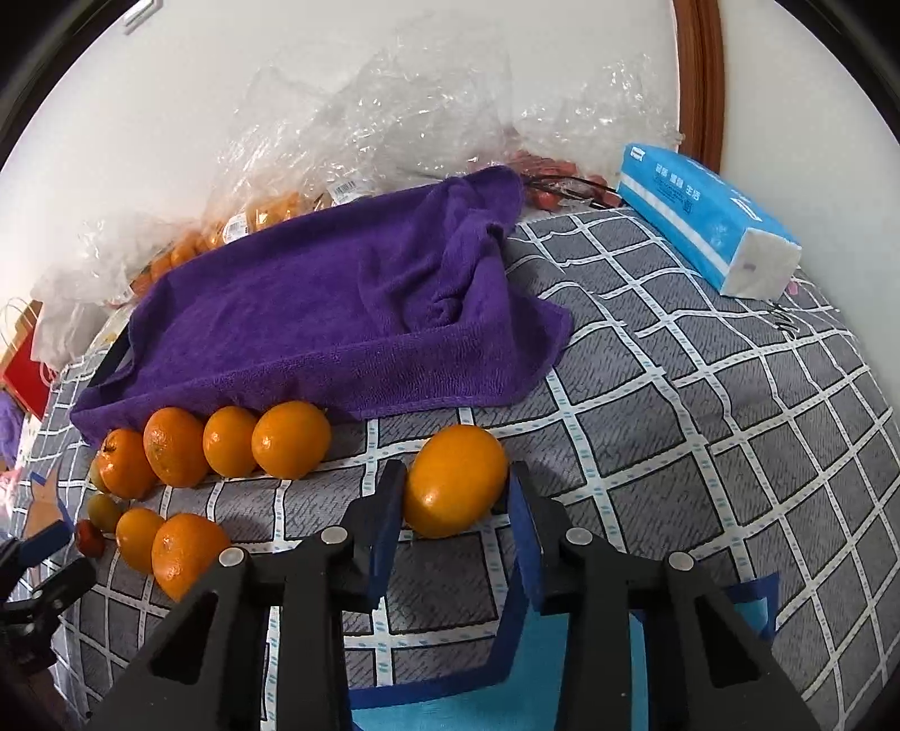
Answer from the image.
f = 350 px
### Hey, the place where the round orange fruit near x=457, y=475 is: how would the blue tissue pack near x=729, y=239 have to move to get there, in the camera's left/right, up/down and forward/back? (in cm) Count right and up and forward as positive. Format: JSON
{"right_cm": -16.7, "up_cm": -11.6, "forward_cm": -4.7}

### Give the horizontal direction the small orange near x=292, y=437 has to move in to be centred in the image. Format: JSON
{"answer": "right"}

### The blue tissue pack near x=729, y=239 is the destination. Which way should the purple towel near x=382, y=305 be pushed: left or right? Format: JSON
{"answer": "right"}

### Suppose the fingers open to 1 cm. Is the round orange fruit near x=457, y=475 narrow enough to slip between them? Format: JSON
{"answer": false}

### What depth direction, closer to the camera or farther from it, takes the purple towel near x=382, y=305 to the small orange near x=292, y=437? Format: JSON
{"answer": "closer"}

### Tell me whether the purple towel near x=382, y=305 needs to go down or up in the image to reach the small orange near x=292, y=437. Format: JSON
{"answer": "down"}

